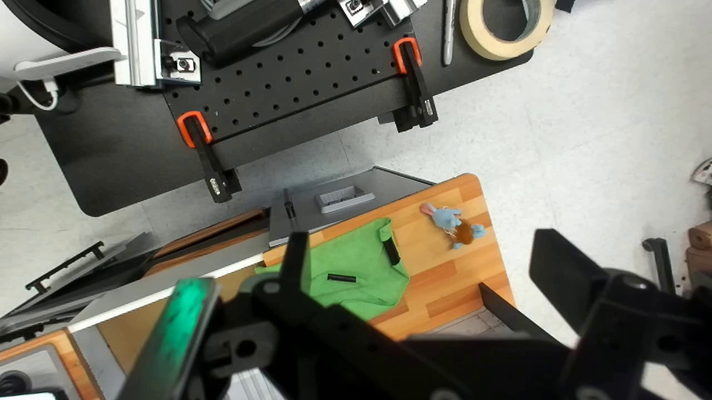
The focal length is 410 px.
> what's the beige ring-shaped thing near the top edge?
It's a roll of tape.
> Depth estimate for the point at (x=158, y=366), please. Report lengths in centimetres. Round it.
Measured from the camera, the point at (x=158, y=366) is 8cm away.
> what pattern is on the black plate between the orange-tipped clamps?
a grid of small round holes
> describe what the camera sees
A top-down view past dark gripper parts shows a black perforated table with clamps and tape, and below it a wooden surface holding a green cloth and a small plush-like toy on a pale floor.
